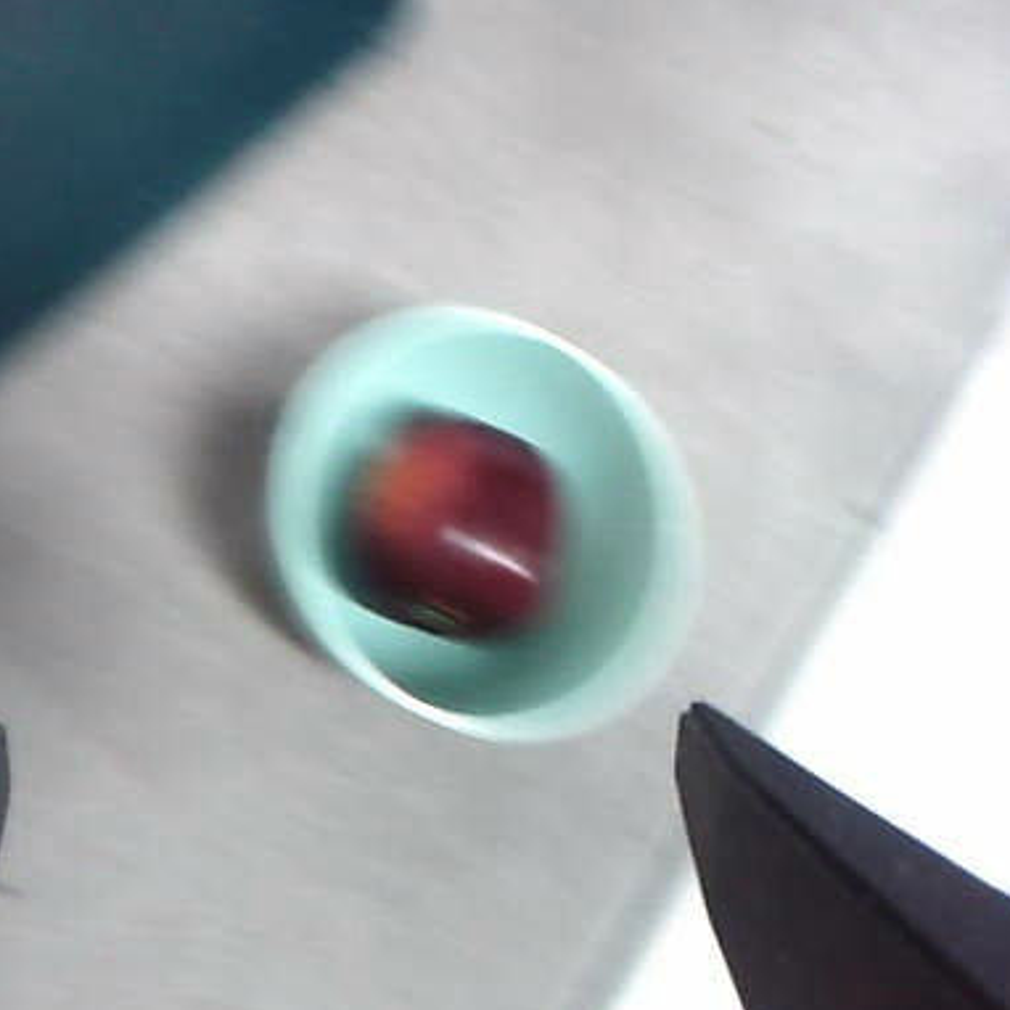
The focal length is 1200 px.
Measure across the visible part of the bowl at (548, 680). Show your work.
Physical span ≈ 15.4 cm
Edge pixels: (285, 410), (684, 639)
Apparent span = √((684 − 285)² + (639 − 410)²) = 460 px
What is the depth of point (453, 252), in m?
0.417
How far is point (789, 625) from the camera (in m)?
0.415
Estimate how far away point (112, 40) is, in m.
0.395
